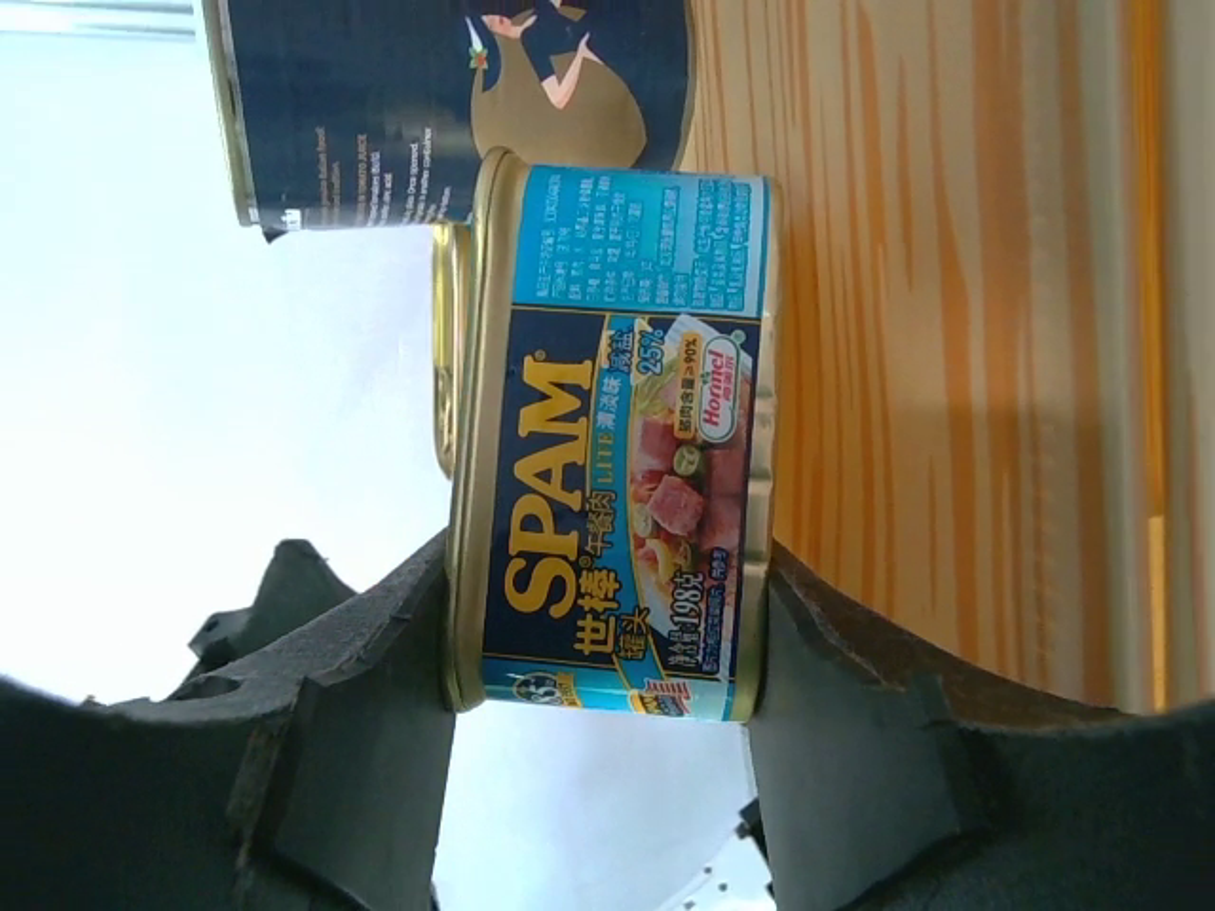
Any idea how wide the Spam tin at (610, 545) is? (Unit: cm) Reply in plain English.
To grasp the Spam tin at (610, 545), the gripper must open about 4.7cm.

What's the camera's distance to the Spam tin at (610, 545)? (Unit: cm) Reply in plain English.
The Spam tin at (610, 545) has a depth from the camera of 10.9cm.

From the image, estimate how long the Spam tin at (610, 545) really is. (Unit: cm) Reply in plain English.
Tip to tip, the Spam tin at (610, 545) measures about 8.2cm.

